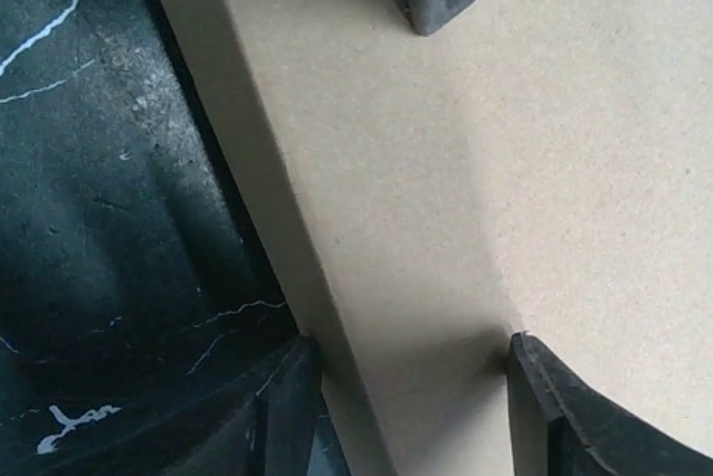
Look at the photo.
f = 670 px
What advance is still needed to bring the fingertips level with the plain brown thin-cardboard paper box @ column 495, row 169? About 2.1 cm.
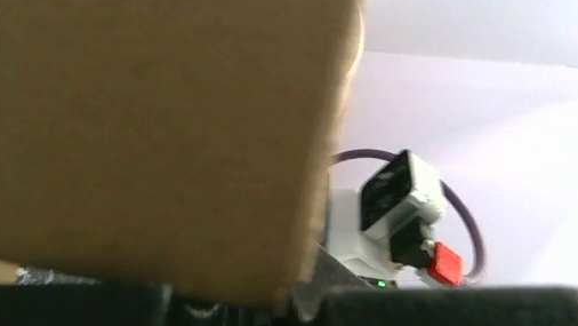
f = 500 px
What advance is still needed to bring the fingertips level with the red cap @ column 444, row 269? About 2.8 cm.
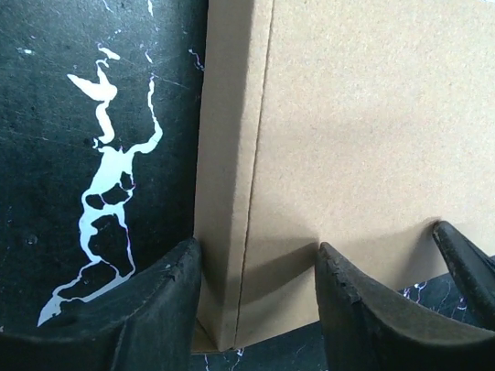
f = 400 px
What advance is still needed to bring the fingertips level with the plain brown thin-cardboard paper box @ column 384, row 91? About 3.3 cm.
